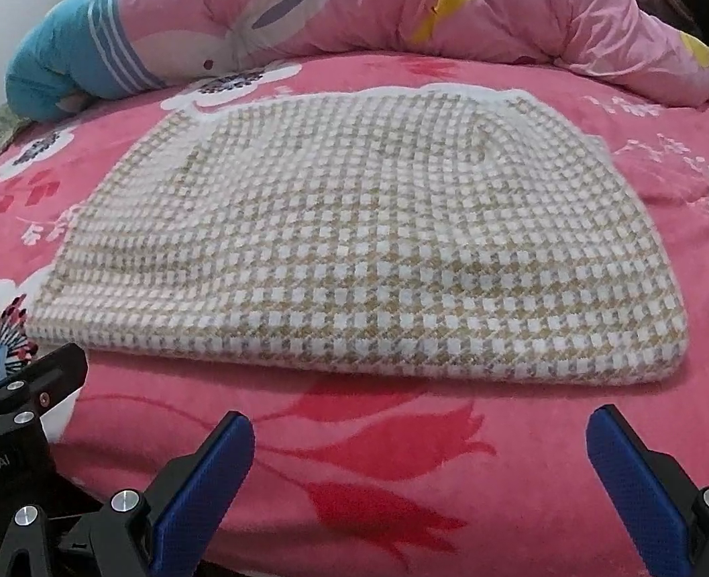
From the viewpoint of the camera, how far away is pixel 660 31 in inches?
18.15

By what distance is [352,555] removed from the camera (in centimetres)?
18.5

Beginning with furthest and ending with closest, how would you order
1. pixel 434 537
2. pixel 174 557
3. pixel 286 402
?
pixel 286 402, pixel 434 537, pixel 174 557

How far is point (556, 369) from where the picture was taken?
0.194 m

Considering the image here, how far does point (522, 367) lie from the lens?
0.646 ft

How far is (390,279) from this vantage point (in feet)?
0.711

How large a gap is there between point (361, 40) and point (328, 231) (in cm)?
58.8

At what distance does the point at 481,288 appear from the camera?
222 millimetres

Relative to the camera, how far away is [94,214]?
307mm

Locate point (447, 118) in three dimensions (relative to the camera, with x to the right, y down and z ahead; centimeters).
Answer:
(7.5, -14.5, 32.6)

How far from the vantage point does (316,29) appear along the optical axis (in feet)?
2.096

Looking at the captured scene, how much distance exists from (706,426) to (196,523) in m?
0.253

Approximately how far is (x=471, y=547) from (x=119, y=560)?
0.173 m

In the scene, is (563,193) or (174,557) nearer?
(174,557)

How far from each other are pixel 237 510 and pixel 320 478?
5.3 centimetres

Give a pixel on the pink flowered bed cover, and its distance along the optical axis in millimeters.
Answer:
[394, 460], 192 millimeters

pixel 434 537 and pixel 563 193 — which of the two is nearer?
pixel 434 537

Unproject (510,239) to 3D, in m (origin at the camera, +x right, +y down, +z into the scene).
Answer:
(0.091, -0.029, 0.230)
